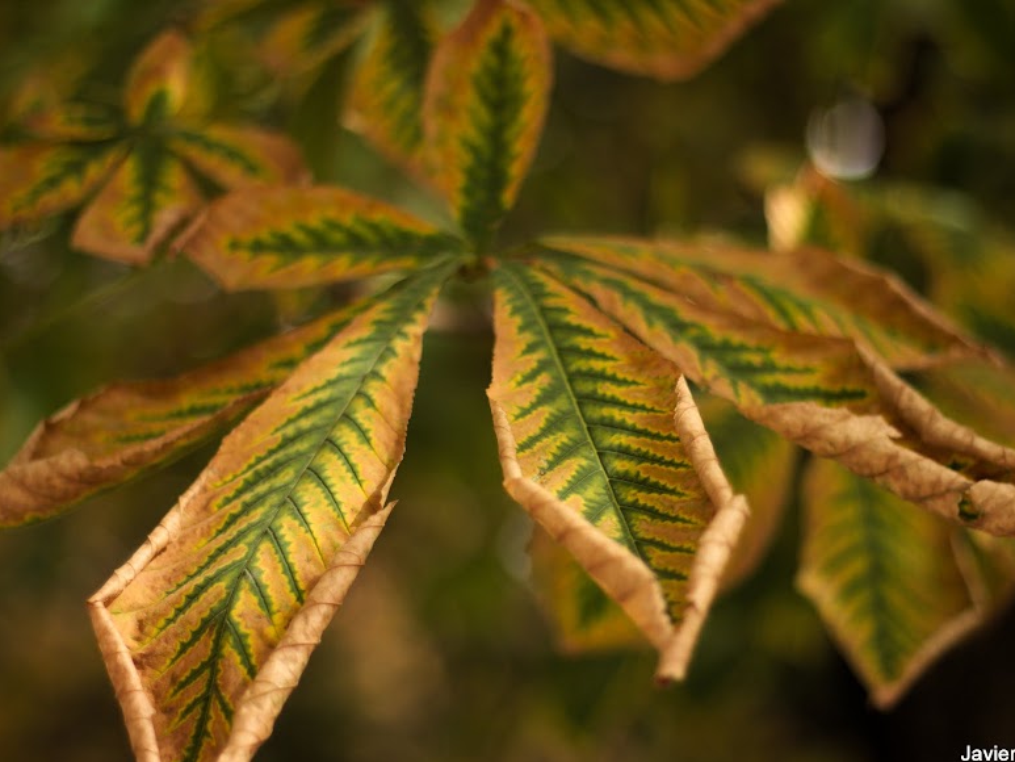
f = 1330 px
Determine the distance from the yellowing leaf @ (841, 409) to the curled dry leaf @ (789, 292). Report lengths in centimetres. I get 6.5 cm.
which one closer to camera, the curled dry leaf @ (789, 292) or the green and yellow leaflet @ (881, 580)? the curled dry leaf
